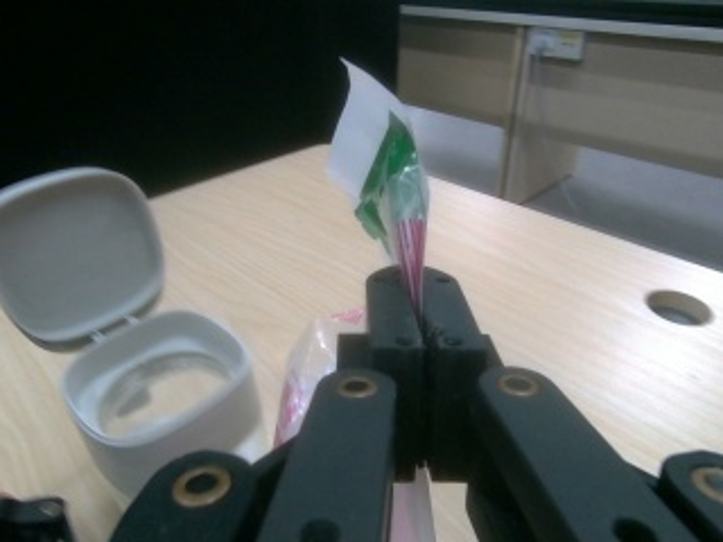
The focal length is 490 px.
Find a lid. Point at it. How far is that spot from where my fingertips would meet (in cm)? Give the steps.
Where the fingertips would meet: pixel (399, 299), depth: about 11.2 cm
Lid: pixel (64, 233), depth: about 22.0 cm
Ahead = object depth - fingertip depth = 22.0 - 11.2 = 10.8 cm
Right of the fingertips: about -14.2 cm
Down from the fingertips: about -2.3 cm
Total distance = sqrt(ahead^2 + right^2 + down^2) = sqrt(10.8^2 + (-14.2)^2 + (-2.3)^2) = 18.0 cm
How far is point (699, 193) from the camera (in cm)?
201.9
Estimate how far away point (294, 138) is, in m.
1.116
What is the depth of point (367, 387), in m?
0.071
